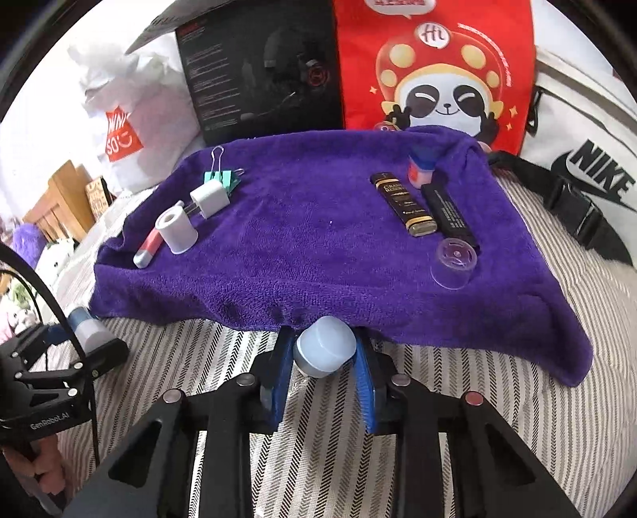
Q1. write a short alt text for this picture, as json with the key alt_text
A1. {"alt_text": "small items scattered on a purple towel over striped bedding, with black gripper jaws in the foreground"}

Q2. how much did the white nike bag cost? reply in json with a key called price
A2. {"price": "can't tell from the photo"}

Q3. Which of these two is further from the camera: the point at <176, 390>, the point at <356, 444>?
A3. point at <356, 444>

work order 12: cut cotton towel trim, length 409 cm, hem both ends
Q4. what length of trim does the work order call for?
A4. The work order calls for 409 cm of trim.

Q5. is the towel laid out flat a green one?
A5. no, it's purple

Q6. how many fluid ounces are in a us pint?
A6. 16 fluid ounces

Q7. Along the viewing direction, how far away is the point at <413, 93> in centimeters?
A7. 19.6

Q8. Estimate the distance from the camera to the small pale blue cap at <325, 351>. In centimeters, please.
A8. 9.8

